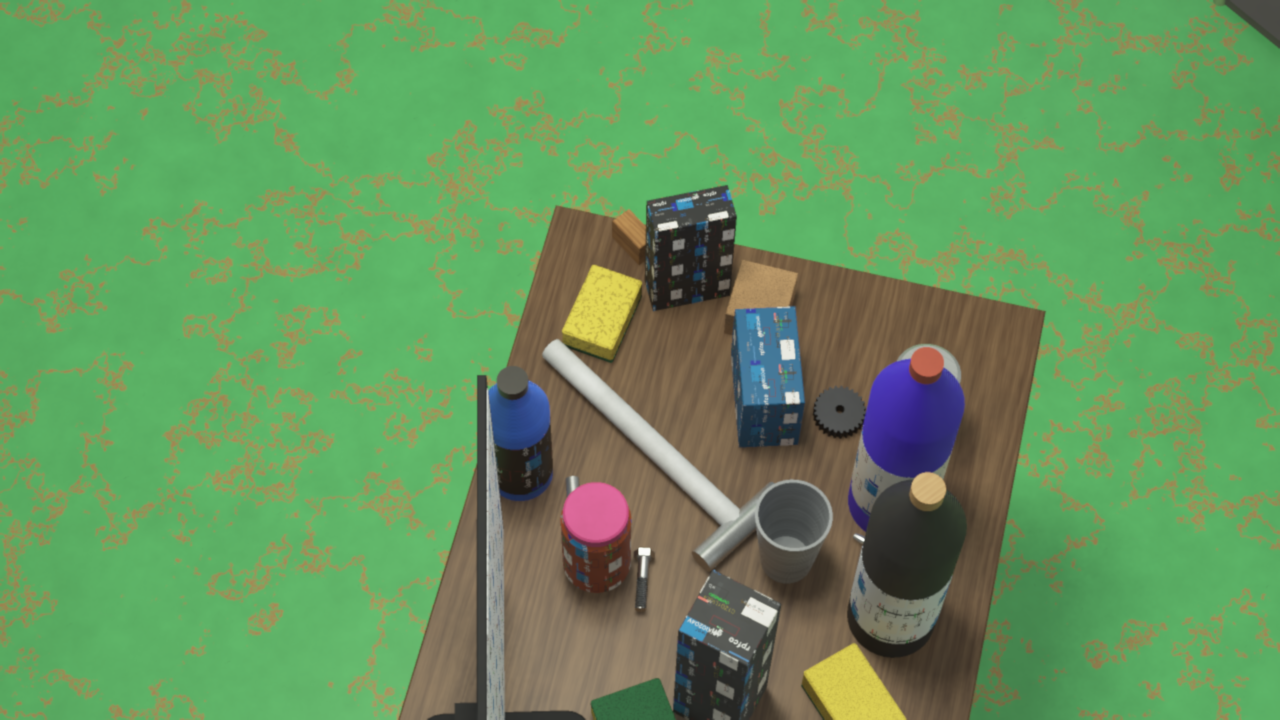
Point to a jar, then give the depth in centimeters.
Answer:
(596, 537), 218.4 centimeters

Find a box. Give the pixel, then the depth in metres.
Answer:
(689, 247), 2.340 metres

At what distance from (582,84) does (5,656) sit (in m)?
1.15

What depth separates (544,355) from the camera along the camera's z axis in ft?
7.88

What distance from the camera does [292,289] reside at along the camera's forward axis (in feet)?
10.56

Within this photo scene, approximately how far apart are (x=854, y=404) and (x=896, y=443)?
0.820 feet

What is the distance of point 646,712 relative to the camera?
7.255ft

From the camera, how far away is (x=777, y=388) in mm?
2293

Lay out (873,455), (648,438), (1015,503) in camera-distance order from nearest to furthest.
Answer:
(873,455) < (648,438) < (1015,503)

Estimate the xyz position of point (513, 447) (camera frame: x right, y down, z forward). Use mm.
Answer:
(-122, 85, 2228)

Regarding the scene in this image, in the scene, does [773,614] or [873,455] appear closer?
[773,614]

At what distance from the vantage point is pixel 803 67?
339.7 cm

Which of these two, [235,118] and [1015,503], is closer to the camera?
[1015,503]

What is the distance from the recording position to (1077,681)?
116.69 inches

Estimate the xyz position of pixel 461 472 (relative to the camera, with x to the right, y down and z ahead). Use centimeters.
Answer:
(-24.0, 15.1, 309.1)

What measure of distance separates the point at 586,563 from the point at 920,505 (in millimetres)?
372

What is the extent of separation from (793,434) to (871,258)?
0.94 m

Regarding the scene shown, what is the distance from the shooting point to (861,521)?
231.9 centimetres

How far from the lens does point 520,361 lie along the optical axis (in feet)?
7.93
